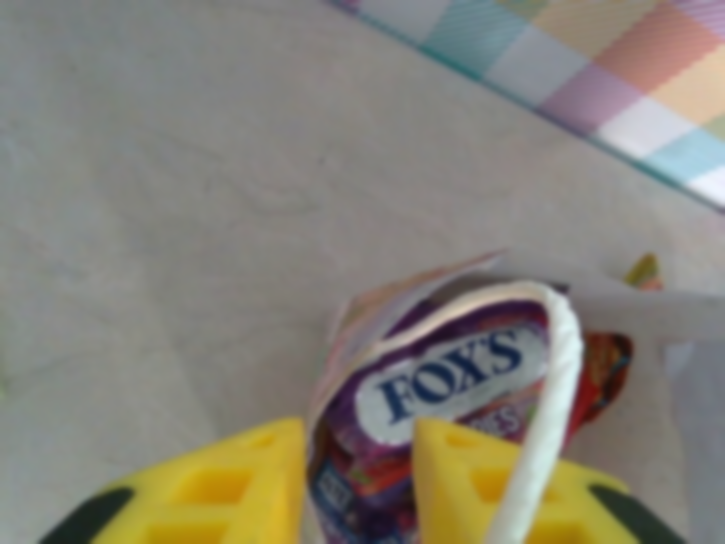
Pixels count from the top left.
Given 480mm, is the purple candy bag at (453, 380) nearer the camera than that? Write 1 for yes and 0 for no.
1

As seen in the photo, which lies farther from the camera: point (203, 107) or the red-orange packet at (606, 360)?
Point (203, 107)

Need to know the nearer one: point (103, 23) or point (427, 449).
Point (427, 449)

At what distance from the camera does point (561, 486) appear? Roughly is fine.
63mm

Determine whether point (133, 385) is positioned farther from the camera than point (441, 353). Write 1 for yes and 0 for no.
1

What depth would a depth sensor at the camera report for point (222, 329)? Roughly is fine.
370mm

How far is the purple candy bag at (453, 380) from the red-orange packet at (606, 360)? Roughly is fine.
110mm

